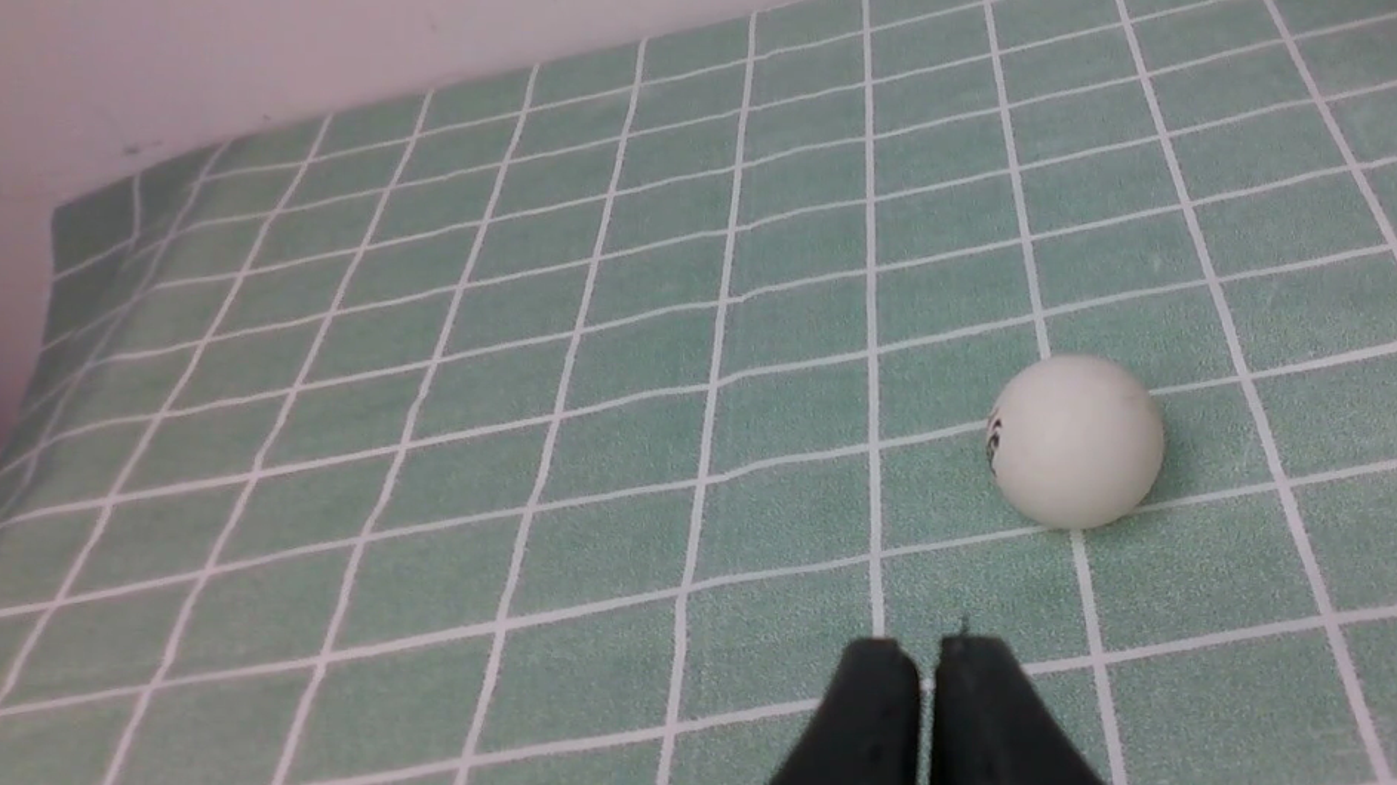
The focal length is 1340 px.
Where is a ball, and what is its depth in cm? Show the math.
Location: (1076, 425)
Edges: (985, 442), (1163, 442)
Size in pixels = 1163 − 985 = 178 px
Actual size ≈ 4.0 cm
Depth = focal length × actual size / size in pixels = 1340 × 4.0 / 178 = 30.1 cm
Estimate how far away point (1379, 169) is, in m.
0.38
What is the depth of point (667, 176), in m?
0.47
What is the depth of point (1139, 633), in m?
0.28
